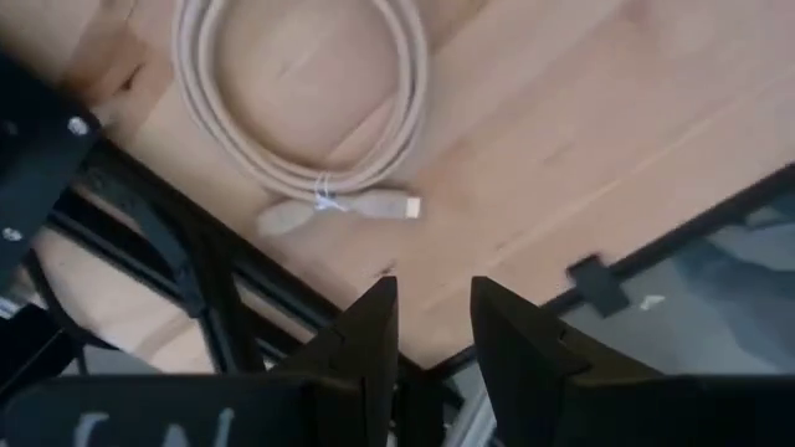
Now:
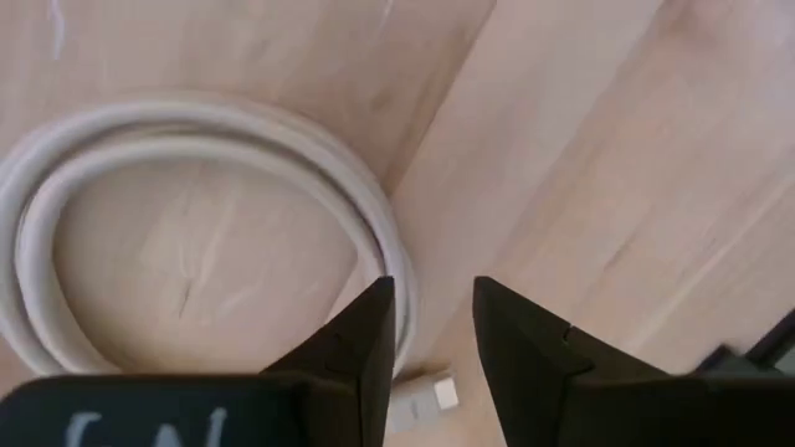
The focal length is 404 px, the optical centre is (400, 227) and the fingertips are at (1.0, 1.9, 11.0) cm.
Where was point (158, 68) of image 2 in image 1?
out of view
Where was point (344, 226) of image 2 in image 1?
[400, 64]
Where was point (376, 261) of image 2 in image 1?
[407, 102]
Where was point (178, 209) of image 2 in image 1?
[303, 13]
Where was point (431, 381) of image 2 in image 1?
[406, 195]
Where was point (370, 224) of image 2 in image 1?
[416, 70]
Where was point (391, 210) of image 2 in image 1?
[430, 65]
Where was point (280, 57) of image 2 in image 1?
out of view
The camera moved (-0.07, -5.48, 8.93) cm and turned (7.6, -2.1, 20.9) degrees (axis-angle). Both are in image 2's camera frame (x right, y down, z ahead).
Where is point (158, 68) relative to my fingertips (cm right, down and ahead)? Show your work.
Same point in image 1: out of view, so can't triangulate
Depth ≈ 11.2 cm
Right of the camera = (x - centre x) * depth / focal length = (158 - 400) * 11.2 / 404 = -6.7 cm
Down from the camera = (y - centre y) * depth / focal length = (68 - 227) * 11.2 / 404 = -4.4 cm
Offset = (right, down, depth) - fingertips = (-6.7, -4.4, 11.2) - (1.0, 1.9, 11.0) = (-7.7, -6.3, 0.2) cm
Between the fingers? no
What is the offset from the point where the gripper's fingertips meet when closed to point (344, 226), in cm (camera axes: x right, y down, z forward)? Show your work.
Same point in image 1: (400, 64)
Lens distortion: small
With the camera's turn undone = (400, 64) rotated by (-7.6, 2.1, -20.9) degrees = (368, 130)
Parallax in y = 130 - 226 = -96 px
Pixels from centre = 130 - 227 = -97 px
Depth = (focal length * move down - pixels from centre * move ahead) / parallax = (404 * (-5.48) - (-97) * 8.93) / (-96) = (-2213.92 - (-866.21)) / (-96) = -1347.71 / (-96) = 14.0 cm
Right of the camera = (x - centre x) * depth / focal length = (344 - 400) * 14.0 / 404 = -1.9 cm
Down from the camera = (y - centre y) * depth / focal length = (226 - 227) * 14.0 / 404 = 0.0 cm
Offset = (right, down, depth) - fingertips = (-1.9, 0.0, 14.0) - (1.0, 1.9, 11.0) = (-2.9, -1.9, 3.0) cm
Between the fingers? no
